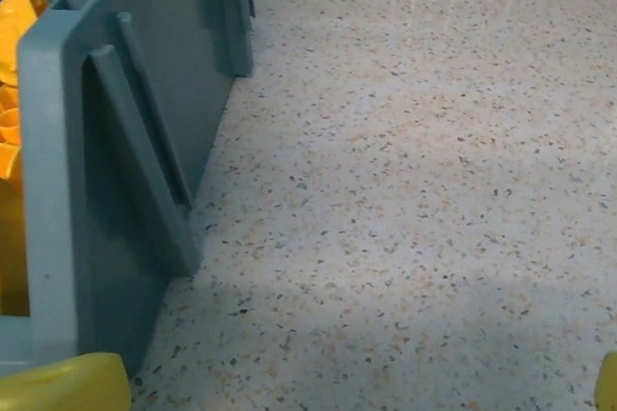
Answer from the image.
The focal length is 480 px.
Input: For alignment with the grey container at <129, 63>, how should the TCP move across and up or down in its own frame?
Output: Go 6 cm to the left and 5 cm up.
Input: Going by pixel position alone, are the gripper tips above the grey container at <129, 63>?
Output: No.
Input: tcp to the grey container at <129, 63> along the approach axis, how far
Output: Roughly 6 cm.
